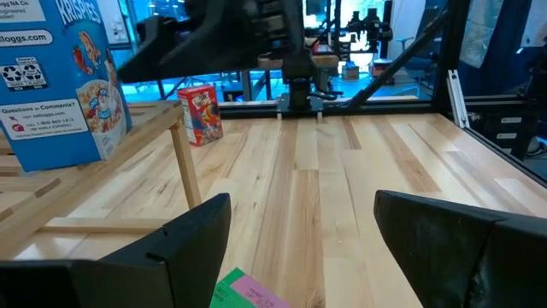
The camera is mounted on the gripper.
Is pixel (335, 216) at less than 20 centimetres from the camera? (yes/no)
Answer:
no
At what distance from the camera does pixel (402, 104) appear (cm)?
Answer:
around 75.7 centimetres
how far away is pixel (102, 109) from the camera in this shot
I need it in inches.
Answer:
around 7.0 inches
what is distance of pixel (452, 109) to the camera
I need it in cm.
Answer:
around 68.0 centimetres
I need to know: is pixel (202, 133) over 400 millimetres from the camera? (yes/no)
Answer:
yes
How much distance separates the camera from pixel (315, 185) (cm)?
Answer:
around 44.6 centimetres
